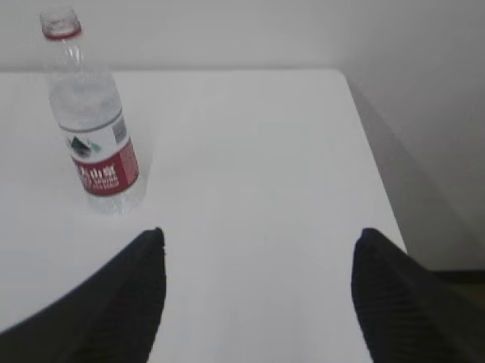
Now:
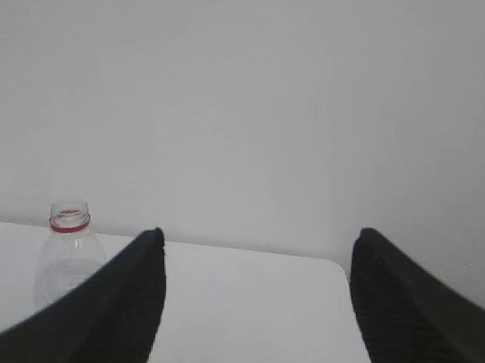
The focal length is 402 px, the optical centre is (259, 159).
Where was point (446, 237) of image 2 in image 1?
[447, 35]
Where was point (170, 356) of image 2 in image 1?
[189, 164]
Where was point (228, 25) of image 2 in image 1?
out of view
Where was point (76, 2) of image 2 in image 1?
out of view
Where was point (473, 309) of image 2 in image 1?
on the gripper
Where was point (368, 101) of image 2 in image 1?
out of view
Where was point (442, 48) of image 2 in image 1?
out of view
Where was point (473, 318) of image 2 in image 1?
on the gripper
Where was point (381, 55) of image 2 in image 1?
out of view
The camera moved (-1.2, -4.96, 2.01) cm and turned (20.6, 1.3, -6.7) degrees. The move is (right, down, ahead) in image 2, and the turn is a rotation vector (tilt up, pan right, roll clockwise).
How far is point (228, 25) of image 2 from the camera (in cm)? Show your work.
Same point in image 1: out of view, so can't triangulate
Depth ≈ 55.5 cm
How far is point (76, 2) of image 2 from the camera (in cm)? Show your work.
Same point in image 1: out of view, so can't triangulate
Depth ≈ 54.9 cm
